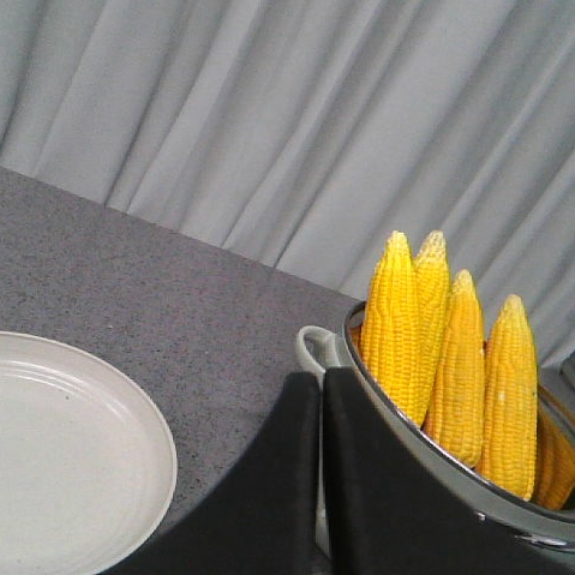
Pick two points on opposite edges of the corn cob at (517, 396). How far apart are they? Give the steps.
Real span ~ 4.3 cm
Opposite edges: (485, 394), (536, 398)
Apparent span = sqrt((536 - 485)**2 + (398 - 394)**2) = 51 px
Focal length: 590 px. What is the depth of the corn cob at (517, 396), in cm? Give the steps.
Distance from the camera = focal length * real span / apparent span = 590 * 4.3 / 51 = 49.7 cm
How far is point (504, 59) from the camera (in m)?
0.79
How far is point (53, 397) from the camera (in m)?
0.42
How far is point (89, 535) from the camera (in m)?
0.34
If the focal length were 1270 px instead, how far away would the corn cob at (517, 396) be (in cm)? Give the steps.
Distance from the camera = focal length * real span / apparent span = 1270 * 4.3 / 51 = 107.1 cm
